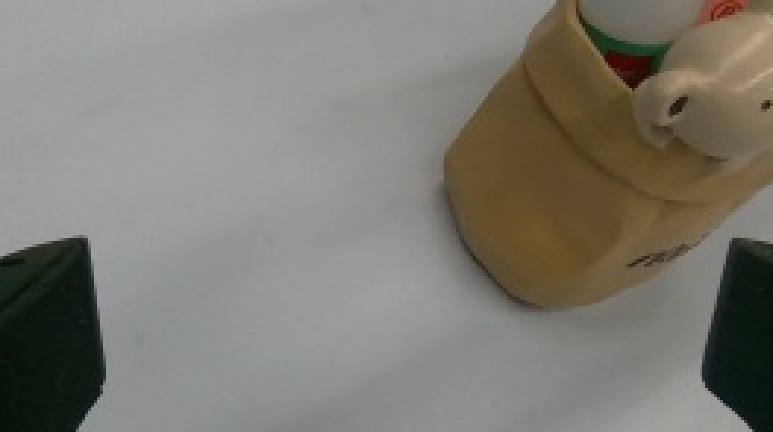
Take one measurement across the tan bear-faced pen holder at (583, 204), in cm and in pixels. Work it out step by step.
True span ≈ 6.8 cm
Opposite edges: (544, 20), (722, 220)
Apparent span = √((722 - 544)² + (220 - 20)²) = 268 px
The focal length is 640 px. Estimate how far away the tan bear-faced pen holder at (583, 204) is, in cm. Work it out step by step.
Depth = focal length × true span / apparent span = 640 × 6.8 / 268 = 16.2 cm
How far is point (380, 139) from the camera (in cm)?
21.7
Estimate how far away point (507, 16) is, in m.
0.259
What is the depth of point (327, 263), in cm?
19.1
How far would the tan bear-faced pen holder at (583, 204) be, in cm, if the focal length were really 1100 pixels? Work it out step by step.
Depth = focal length × true span / apparent span = 1100 × 6.8 / 268 = 27.9 cm
